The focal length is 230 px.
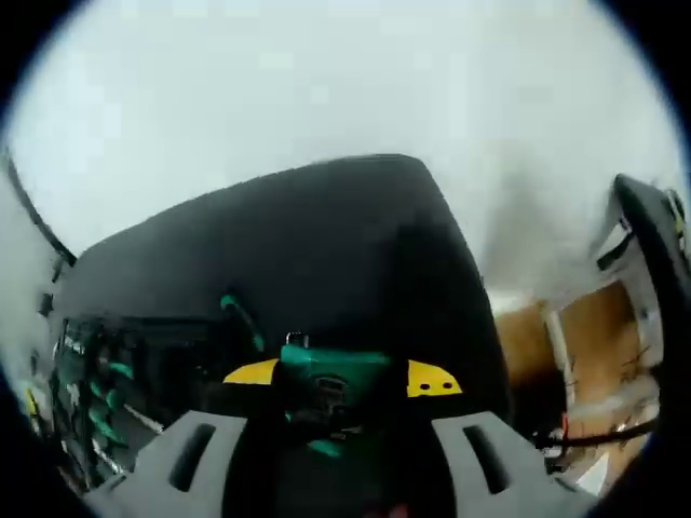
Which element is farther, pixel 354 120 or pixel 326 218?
pixel 354 120

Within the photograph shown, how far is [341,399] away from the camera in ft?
0.316

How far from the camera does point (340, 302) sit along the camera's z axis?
16.4 cm

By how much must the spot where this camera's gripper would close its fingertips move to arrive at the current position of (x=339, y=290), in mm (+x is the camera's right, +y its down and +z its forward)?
(-14, -31, 42)

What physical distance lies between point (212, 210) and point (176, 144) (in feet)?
0.463

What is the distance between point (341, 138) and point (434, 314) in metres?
0.257

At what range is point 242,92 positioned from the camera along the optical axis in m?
0.214

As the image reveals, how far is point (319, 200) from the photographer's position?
24.2cm

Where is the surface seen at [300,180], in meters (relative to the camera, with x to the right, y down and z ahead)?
(-0.055, -0.100, 0.276)

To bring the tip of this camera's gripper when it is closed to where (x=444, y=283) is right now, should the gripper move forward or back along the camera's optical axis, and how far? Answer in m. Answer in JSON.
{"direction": "forward", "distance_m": 0.034}

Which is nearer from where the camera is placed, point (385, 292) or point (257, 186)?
point (385, 292)

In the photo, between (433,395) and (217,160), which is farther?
(217,160)

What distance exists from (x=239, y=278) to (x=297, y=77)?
9.55 inches

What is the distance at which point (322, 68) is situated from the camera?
201 millimetres

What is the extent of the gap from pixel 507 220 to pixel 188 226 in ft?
1.875

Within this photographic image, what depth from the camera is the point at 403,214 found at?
0.694 feet

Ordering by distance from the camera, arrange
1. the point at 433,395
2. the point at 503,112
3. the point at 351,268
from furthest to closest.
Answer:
1. the point at 503,112
2. the point at 351,268
3. the point at 433,395

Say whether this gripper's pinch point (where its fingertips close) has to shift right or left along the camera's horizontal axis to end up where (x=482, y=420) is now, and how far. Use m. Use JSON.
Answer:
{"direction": "right", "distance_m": 0.035}

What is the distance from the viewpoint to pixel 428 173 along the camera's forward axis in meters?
0.253

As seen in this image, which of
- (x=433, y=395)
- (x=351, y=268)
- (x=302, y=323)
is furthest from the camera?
(x=351, y=268)

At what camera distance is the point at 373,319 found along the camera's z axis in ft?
0.499

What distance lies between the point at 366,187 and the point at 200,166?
0.903ft

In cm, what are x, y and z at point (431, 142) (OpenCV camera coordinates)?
(12.9, -17.0, 28.7)

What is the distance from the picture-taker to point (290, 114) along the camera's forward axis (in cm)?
25.3

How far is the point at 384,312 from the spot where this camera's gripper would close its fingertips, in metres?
0.037

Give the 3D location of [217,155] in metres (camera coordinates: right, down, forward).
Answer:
(-0.195, -0.160, 0.289)

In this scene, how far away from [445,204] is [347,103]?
17.7 centimetres
